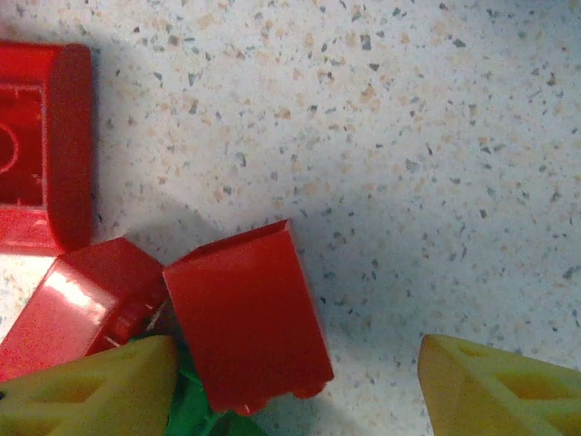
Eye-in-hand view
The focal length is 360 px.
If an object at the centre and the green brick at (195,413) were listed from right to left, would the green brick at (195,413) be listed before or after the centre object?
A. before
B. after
B
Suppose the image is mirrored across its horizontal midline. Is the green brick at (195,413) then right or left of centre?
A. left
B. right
A
